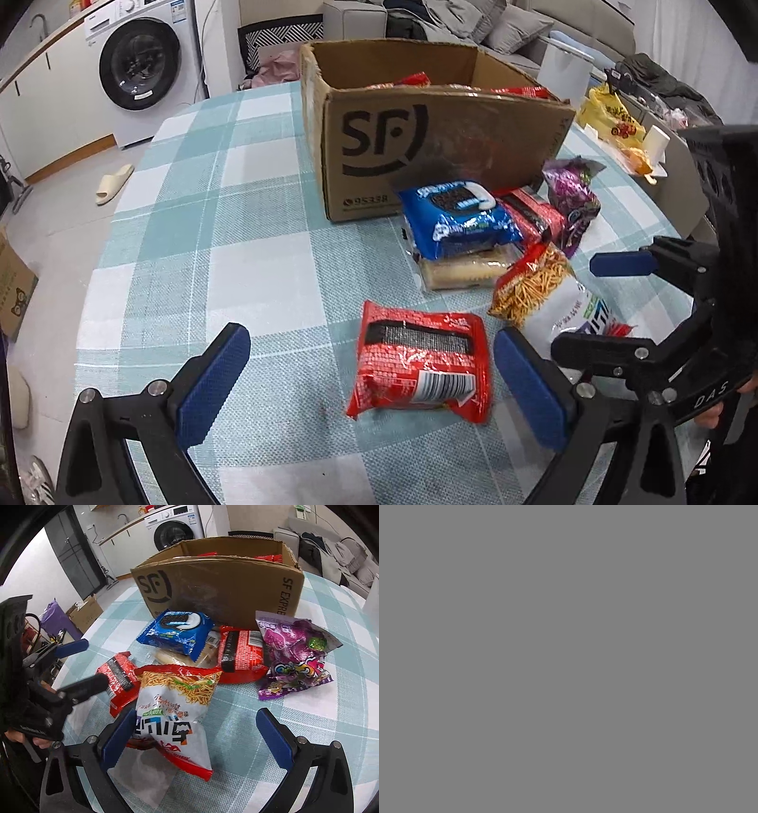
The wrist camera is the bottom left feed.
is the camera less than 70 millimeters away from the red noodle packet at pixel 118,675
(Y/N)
N.

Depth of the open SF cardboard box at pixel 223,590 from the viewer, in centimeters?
13.2 centimeters.

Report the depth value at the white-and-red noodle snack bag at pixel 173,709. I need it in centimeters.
9.2 centimeters.

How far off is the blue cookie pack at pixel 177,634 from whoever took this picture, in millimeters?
144 millimeters.

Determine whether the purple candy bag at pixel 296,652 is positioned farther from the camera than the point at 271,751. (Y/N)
Y.

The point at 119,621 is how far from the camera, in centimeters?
26.3 centimeters.

